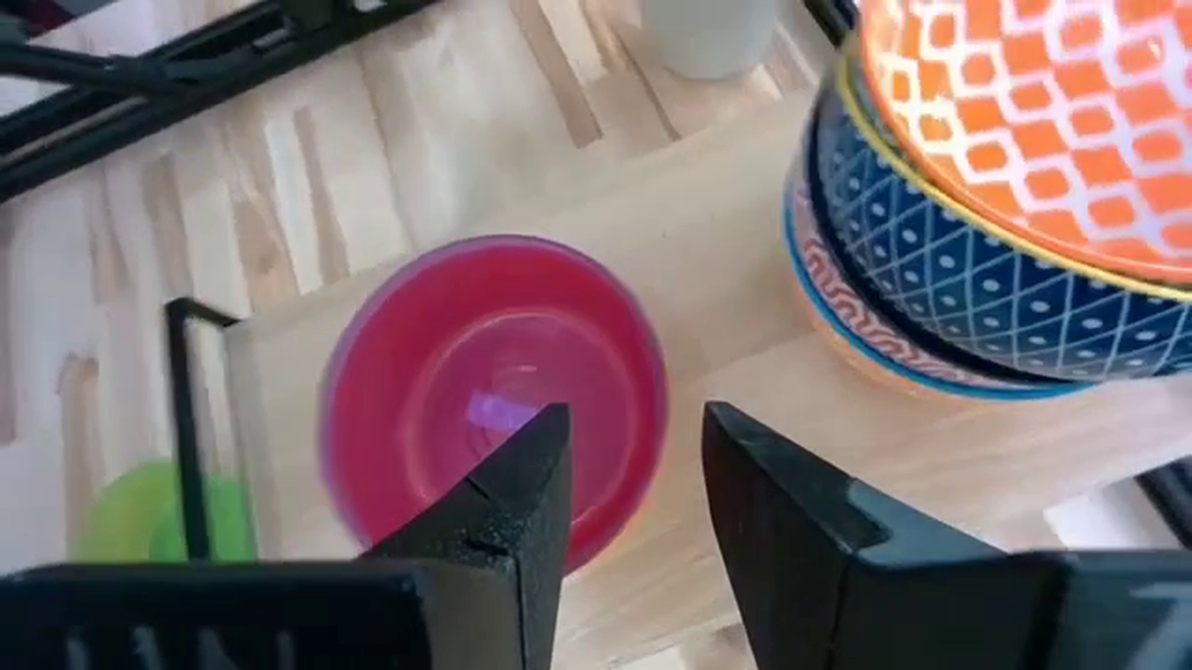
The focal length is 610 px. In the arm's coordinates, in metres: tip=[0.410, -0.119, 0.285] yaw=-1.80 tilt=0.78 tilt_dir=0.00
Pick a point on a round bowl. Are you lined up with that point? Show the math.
Round bowl: at (1036, 315)
Spot straight below the gripper: (695, 518)
Offset right in the image ~ 0.083 m
Offset up in the image ~ 0.031 m
Image right, in the arm's axes = (cos(yaw), sin(yaw)) = (cos(-1.80), sin(-1.80)) = (-0.227, -0.974)
Image up, in the arm's axes = (-sin(yaw), cos(yaw)) = (0.974, -0.227)
Move = offset right * image right + offset up * image up = 0.083 * (-0.227, -0.974) + 0.031 * (0.974, -0.227) = (0.011, -0.088) m
New position = tip + move = (0.410, -0.119) + (0.011, -0.088) = (0.421, -0.207) m
Length of the move = sqrt(0.011**2 + (-0.088)**2) = 0.089 m
Lined up (within 0.02 m)? 0.089 >= 0.02, so no
